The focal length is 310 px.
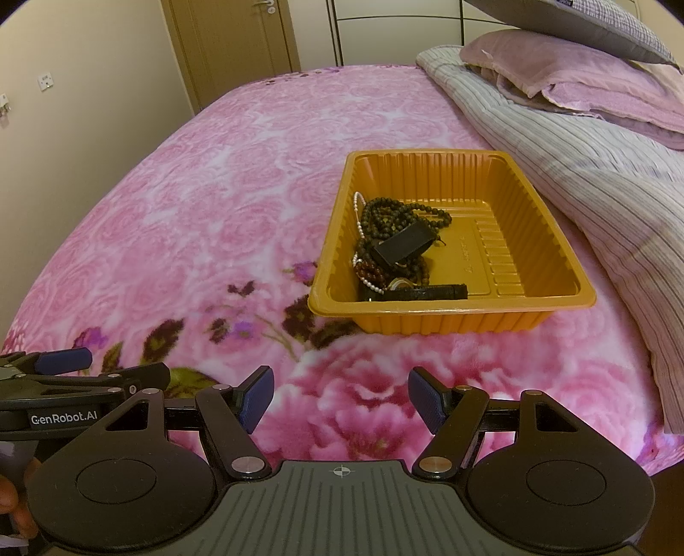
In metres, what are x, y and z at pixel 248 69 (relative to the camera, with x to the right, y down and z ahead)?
(-0.679, -1.652, 1.836)

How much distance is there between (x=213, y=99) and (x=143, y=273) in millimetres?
2355

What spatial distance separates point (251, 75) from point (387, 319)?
2.413m

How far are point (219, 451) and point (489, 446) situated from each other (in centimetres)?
17.9

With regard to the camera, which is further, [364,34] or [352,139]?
[364,34]

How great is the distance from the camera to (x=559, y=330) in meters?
0.241

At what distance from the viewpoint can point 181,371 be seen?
249 mm

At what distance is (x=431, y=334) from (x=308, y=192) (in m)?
0.294

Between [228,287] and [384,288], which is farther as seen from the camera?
[228,287]

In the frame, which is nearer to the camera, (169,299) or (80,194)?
(169,299)

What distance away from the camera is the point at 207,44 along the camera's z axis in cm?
166.2

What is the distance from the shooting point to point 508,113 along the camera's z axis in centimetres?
41.8

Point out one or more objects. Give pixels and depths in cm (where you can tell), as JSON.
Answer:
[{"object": "orange tray", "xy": [556, 257], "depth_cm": 22.2}, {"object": "jewelry", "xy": [387, 215]}, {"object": "bed", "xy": [214, 205], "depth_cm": 45.3}]

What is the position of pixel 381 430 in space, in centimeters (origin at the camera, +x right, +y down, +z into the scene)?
(2.8, 9.5, 21.0)

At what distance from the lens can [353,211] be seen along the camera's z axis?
12.25 inches

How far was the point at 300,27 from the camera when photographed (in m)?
1.615

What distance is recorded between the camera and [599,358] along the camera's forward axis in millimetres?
215

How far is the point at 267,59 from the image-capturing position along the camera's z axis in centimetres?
178.8
